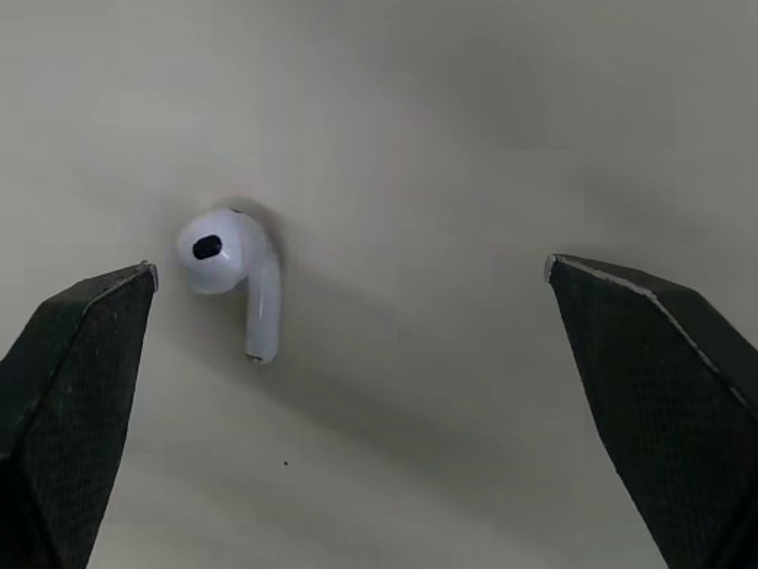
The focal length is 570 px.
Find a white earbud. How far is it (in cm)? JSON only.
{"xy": [225, 248], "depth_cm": 10.7}
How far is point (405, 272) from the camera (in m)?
0.114
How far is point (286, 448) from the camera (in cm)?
12.0
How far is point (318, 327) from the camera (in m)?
0.116
